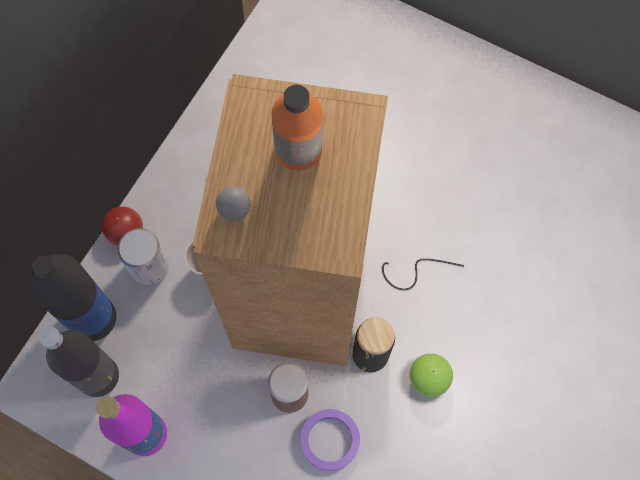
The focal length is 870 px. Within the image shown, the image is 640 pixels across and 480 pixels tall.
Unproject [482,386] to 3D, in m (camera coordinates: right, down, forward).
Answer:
(0.290, 0.261, 1.551)

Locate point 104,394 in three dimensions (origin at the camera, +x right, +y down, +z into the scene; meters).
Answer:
(-0.381, 0.273, 1.535)

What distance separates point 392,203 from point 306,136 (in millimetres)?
670

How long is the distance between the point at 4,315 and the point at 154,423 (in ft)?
1.968

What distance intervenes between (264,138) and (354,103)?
127 mm

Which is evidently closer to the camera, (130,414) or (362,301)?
(130,414)

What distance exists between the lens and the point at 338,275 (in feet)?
3.484

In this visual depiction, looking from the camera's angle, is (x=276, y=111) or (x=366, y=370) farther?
(x=366, y=370)

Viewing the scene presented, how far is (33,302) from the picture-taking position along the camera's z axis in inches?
75.79

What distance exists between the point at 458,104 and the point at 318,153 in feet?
2.388

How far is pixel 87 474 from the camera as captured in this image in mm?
2403

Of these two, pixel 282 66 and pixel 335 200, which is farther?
pixel 282 66

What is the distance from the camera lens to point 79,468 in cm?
240.8

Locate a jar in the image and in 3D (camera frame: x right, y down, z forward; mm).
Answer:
(373, 344), at (87, 171, 1419)

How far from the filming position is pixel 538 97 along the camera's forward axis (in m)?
1.748

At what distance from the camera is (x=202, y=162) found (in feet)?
5.560

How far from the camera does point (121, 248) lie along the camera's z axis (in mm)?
1518

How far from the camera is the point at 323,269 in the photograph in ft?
3.476
